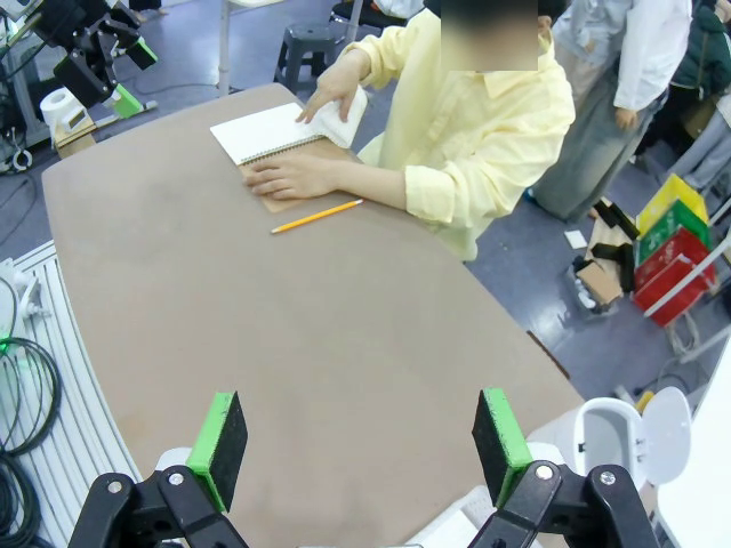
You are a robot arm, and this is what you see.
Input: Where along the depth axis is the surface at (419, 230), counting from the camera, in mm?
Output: The depth is 731 mm.
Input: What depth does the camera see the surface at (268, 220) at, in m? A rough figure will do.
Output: That's 0.68 m.
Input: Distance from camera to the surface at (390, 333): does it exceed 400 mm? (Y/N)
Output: Y
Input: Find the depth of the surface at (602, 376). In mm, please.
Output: About 1717 mm from the camera.
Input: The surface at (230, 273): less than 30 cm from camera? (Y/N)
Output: N
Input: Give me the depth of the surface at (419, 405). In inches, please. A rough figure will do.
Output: Roughly 22 in from the viewpoint.
